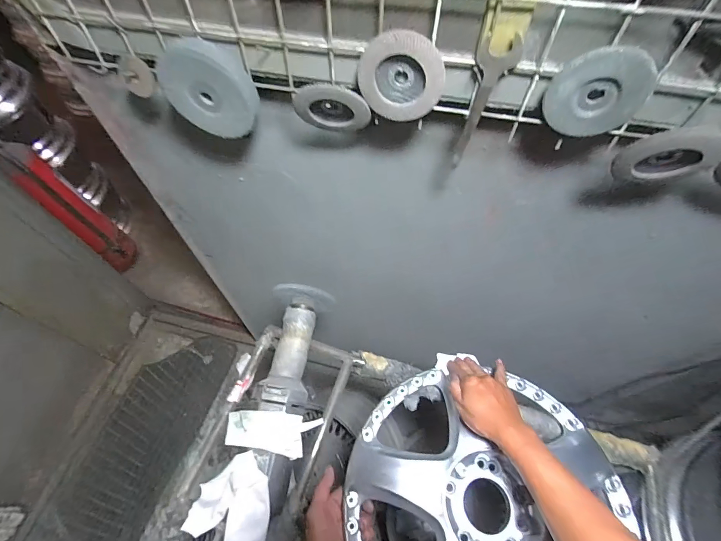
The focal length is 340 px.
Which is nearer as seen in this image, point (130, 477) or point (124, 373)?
point (130, 477)

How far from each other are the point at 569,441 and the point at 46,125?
1808 millimetres

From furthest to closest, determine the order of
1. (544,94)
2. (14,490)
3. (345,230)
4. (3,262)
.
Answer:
1. (14,490)
2. (3,262)
3. (345,230)
4. (544,94)

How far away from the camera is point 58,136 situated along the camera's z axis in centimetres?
130.1

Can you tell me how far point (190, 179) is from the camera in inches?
25.63

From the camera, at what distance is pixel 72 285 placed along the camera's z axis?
42.94 inches

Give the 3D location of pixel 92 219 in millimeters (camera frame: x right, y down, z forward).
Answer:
(-860, -164, 1102)

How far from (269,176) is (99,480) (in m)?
1.175

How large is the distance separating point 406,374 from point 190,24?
590 millimetres

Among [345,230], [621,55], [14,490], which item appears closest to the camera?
[621,55]

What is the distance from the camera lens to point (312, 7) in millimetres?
354

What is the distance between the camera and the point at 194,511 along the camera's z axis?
0.495 m

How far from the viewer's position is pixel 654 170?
1.257ft

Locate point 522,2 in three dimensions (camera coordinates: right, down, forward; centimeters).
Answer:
(14.3, -23.6, 30.3)

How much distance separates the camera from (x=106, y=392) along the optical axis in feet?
3.982

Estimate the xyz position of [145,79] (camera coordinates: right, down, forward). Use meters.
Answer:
(-0.277, -0.246, 0.441)

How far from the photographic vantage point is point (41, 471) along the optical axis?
1065mm

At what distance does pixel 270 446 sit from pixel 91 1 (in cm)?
61.1

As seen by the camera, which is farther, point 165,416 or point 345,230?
point 165,416

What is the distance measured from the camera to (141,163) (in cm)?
63.1

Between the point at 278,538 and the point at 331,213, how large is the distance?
53.8 cm

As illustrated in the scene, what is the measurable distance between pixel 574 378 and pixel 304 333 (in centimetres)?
89.3
